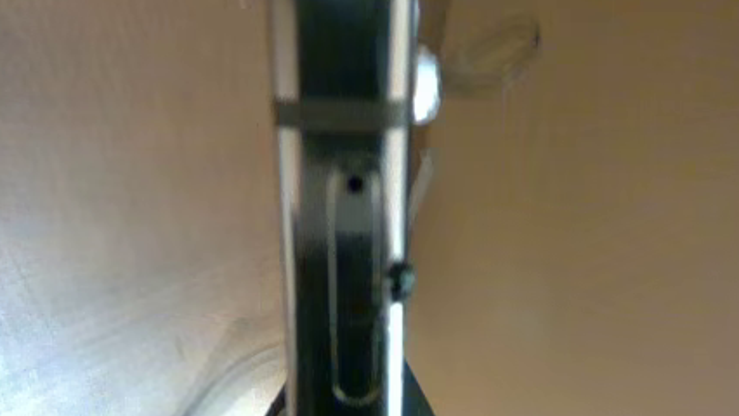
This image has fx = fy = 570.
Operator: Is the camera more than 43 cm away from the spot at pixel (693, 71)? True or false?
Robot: true
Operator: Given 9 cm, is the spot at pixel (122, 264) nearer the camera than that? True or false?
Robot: false
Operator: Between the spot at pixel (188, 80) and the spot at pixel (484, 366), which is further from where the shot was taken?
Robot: spot at pixel (484, 366)
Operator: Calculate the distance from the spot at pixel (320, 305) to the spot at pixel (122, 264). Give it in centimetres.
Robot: 18.9
